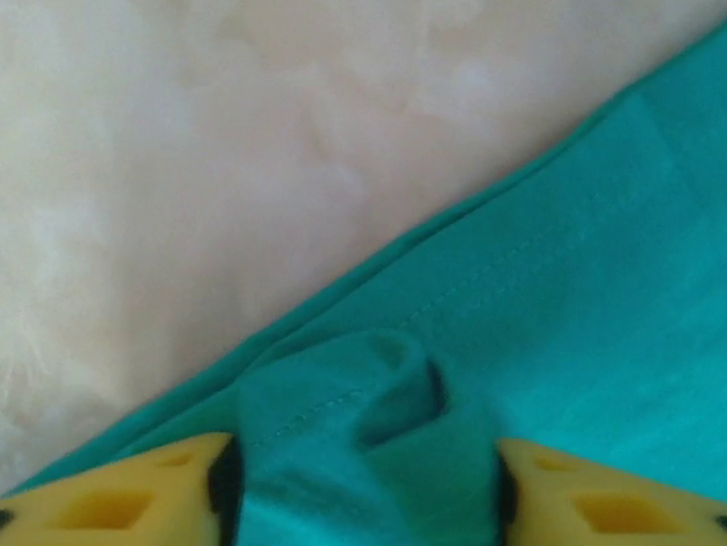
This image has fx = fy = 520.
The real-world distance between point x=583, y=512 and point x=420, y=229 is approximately 5.3 cm.
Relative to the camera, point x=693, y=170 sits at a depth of 10.8 cm.
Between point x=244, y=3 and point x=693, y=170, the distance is 9.4 cm.
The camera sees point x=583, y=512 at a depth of 7.1 cm.
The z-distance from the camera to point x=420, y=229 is 9.9 cm.
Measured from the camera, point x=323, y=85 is 9.0 cm away.
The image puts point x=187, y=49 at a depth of 8.4 cm.
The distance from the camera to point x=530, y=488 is 7.2 cm.
